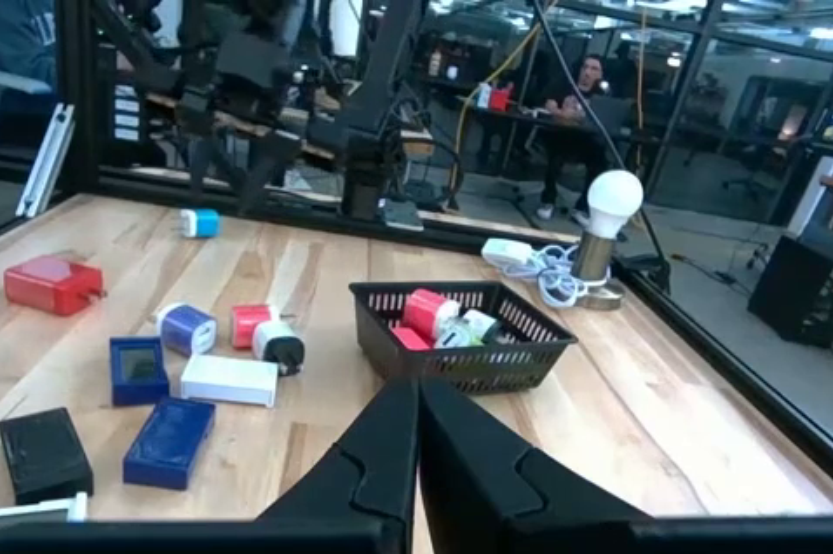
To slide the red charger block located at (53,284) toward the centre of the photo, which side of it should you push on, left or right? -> left
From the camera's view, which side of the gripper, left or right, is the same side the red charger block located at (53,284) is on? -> left
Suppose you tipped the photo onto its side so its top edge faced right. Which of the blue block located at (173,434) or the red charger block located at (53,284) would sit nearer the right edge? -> the red charger block
